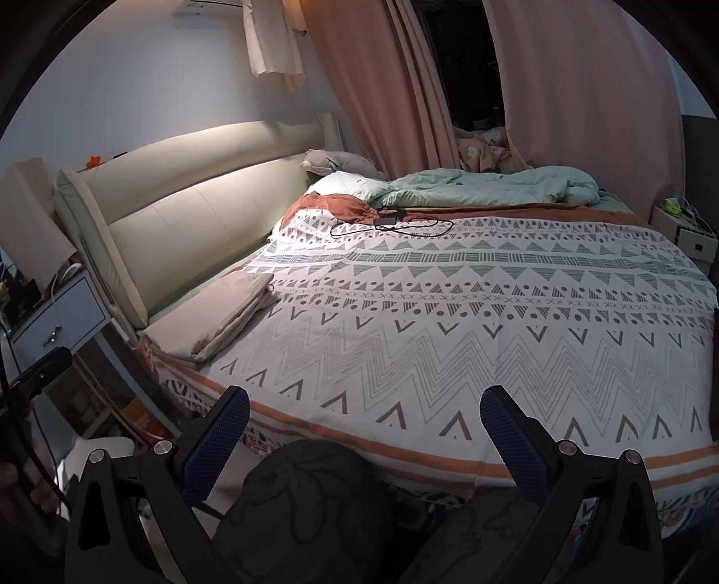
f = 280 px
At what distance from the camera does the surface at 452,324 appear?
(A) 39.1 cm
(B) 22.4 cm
(A)
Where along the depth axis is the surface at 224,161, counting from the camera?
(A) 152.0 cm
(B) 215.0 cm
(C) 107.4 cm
(C)
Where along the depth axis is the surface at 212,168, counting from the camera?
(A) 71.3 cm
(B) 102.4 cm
(B)
